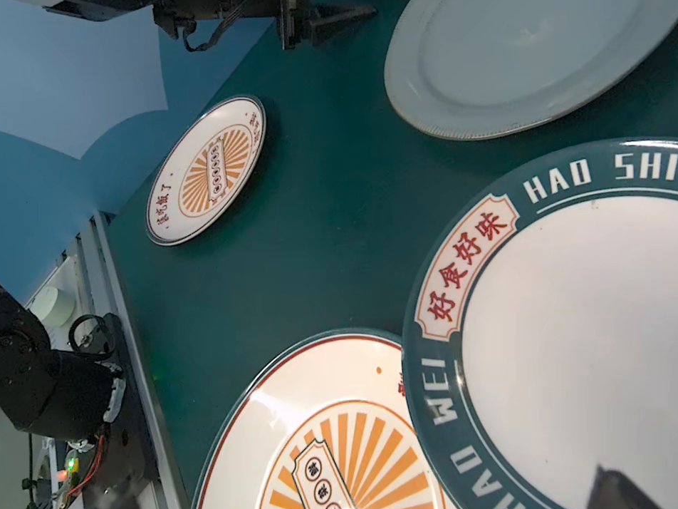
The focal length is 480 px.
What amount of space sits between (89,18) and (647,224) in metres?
0.426

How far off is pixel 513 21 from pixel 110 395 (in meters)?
0.435

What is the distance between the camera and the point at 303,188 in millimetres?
431

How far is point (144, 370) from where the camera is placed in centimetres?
45.1

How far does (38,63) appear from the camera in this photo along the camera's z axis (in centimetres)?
56.5

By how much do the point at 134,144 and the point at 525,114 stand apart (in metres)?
0.541

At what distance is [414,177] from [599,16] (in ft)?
0.510

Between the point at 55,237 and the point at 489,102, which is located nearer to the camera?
the point at 489,102

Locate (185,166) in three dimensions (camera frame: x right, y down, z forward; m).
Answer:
(-0.180, -0.099, 0.567)

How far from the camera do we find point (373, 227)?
36.0cm

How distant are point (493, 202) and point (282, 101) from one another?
320mm

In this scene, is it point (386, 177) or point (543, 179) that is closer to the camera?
point (543, 179)

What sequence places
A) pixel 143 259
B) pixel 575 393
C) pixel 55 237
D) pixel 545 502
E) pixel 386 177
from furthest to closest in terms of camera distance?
pixel 55 237 > pixel 143 259 > pixel 386 177 > pixel 575 393 > pixel 545 502

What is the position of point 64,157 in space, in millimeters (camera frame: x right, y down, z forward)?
(-355, -120, 628)

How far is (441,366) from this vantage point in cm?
24.5

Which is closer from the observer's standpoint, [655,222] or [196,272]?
[655,222]

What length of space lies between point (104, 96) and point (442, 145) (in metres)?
0.473

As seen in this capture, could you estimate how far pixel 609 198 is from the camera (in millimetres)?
249

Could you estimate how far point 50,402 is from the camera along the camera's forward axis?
0.380 m

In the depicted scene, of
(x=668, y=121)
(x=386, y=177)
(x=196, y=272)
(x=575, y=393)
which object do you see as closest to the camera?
(x=575, y=393)

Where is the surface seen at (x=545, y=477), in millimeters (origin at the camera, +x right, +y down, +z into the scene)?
(88, 88, 206)

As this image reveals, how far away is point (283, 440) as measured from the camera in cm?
31.6

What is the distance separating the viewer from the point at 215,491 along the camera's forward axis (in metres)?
0.319
